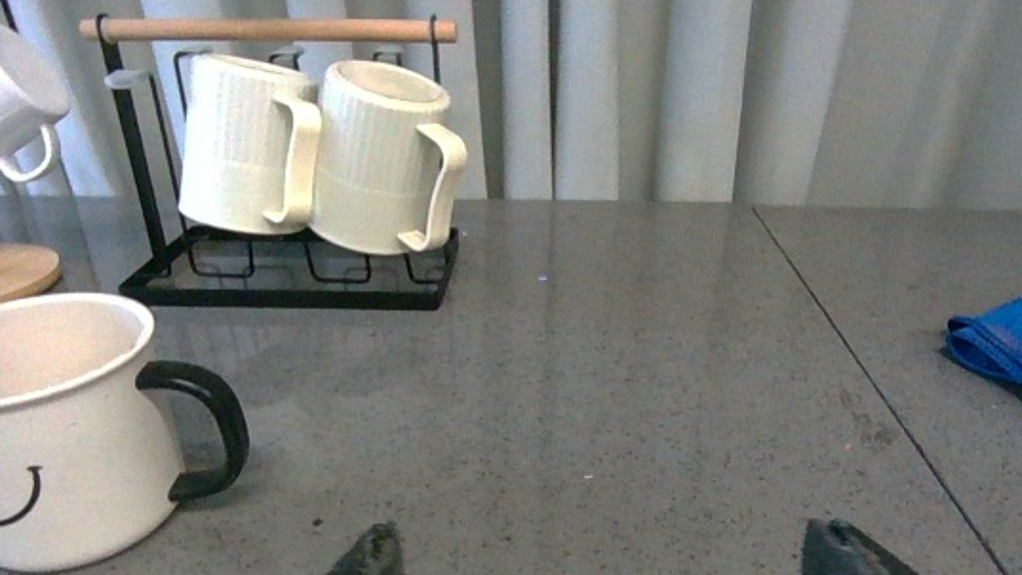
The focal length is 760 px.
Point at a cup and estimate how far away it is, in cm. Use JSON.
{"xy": [40, 435], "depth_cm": 27.1}
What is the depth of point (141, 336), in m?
0.303
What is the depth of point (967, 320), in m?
0.467
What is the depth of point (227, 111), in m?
0.450
